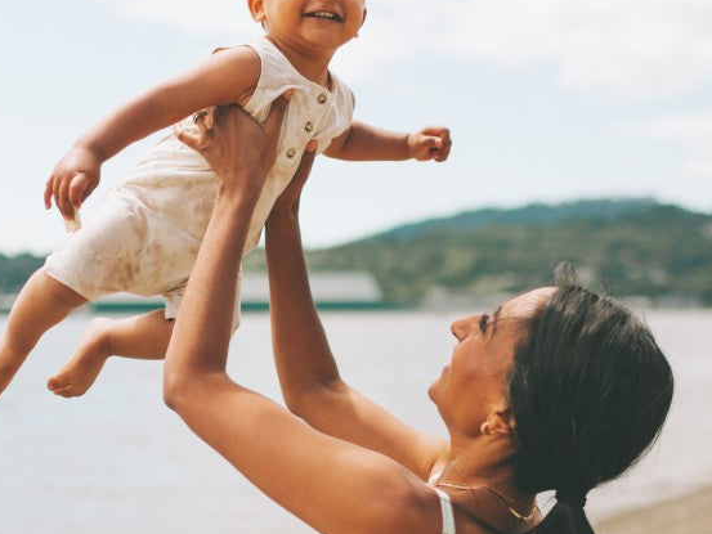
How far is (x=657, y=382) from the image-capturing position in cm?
208

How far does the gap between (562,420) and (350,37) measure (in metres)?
0.93

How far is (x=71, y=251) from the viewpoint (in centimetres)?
242

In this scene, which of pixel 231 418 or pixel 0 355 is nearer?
pixel 231 418

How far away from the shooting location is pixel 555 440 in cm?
205

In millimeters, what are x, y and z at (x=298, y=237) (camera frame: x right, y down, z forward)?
(-123, -63, 2491)

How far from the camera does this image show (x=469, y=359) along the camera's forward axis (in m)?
2.08

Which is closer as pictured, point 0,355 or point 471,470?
point 471,470

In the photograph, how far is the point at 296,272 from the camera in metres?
2.46

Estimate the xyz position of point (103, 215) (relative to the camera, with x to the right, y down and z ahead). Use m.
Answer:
(-0.53, -0.11, 2.45)

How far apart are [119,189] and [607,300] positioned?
1066 mm

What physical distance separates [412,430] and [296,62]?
0.81m

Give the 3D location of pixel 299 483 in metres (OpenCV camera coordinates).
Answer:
(-0.09, 0.35, 1.88)

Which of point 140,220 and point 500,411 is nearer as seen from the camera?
point 500,411

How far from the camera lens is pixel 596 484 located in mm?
2159

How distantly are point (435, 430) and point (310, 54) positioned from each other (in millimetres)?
25227

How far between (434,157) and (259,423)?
3.91 feet

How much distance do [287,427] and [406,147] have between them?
118cm

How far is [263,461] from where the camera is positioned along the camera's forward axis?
190 cm

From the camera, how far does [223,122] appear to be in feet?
7.25

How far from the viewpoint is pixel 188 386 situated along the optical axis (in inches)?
75.7
